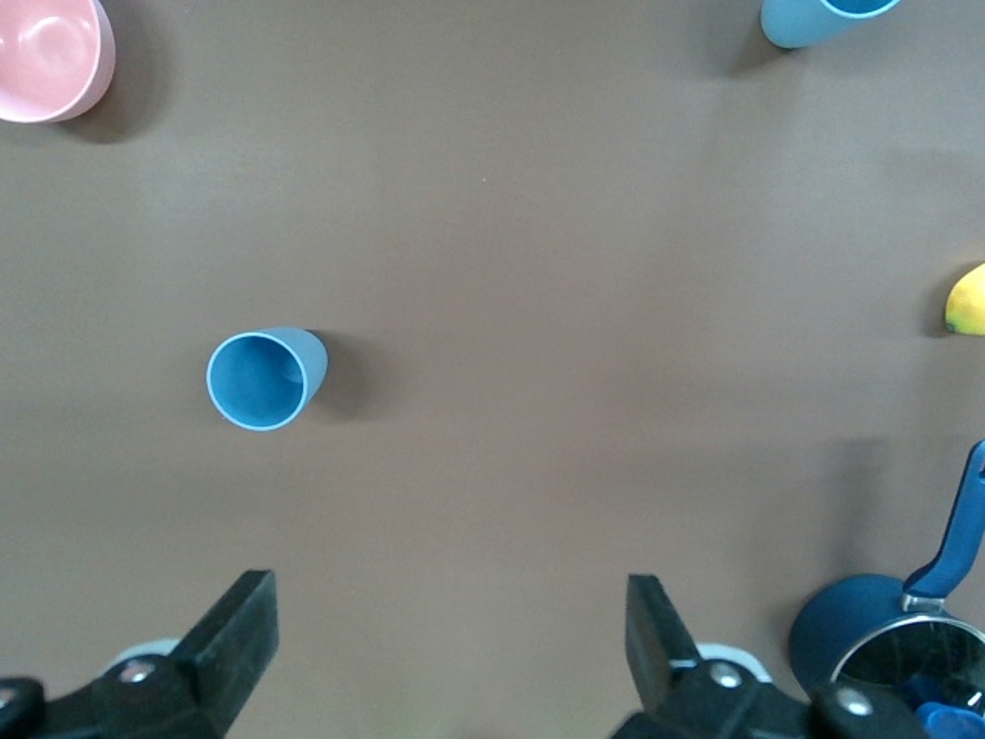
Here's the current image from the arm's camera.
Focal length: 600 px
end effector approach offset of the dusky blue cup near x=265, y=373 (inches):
15
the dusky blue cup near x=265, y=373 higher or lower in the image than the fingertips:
higher
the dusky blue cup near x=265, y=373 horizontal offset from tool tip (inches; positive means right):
-8
